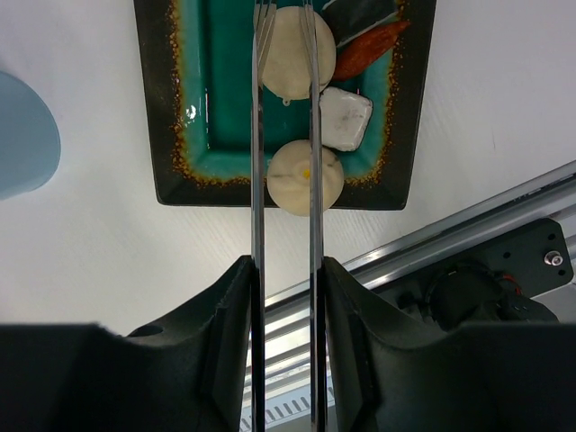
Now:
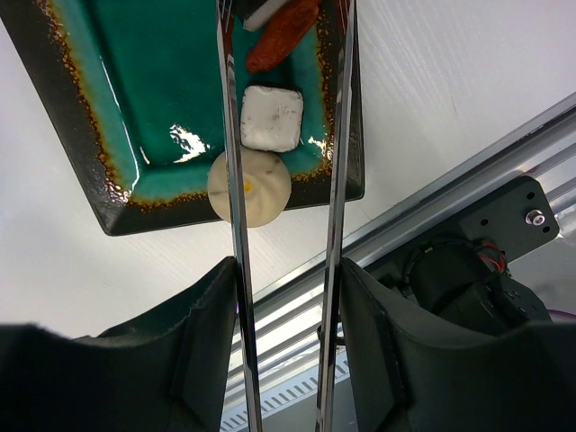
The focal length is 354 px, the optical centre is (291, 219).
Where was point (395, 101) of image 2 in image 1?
[445, 129]
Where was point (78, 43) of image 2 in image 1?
[186, 26]
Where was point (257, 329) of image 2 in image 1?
[269, 332]
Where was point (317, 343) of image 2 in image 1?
hidden
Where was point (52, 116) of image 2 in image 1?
[146, 81]
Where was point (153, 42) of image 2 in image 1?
[250, 37]
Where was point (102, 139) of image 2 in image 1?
[181, 112]
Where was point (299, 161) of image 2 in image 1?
[352, 165]
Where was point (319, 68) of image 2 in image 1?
[387, 86]
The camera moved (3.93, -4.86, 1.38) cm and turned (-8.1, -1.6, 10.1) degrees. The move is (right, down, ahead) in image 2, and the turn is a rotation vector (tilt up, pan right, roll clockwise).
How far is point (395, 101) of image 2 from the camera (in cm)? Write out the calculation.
Same point in image 1: (445, 129)
Lens distortion: small
Without the rotation = (445, 129) rotated by (8.1, 1.6, -10.1) degrees = (442, 43)
Parallax in y = 43 − 101 = -58 px
Pixels from centre = 43 − 219 = -176 px
Depth = (focal length × move down − pixels from centre × move ahead) / parallax = (354 × (-4.86) − (-176) × 1.38) / (-58) = (-1720.44 − (-242.88)) / (-58) = -1477.56 / (-58) = 25.5 cm
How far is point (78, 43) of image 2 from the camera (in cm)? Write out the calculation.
Same point in image 1: (186, 26)
Lens distortion: small
Without the rotation = (186, 26) rotated by (8.1, 1.6, -10.1) degrees = (148, -19)
Parallax in x = 148 − 78 = 70 px
Pixels from centre = 148 − 291 = -143 px
Depth = (focal length × move right − pixels from centre × move ahead) / parallax = (354 × 3.93 − (-143) × 1.38) / 70 = (1391.22 − (-197.34)) / 70 = 1588.56 / 70 = 22.7 cm
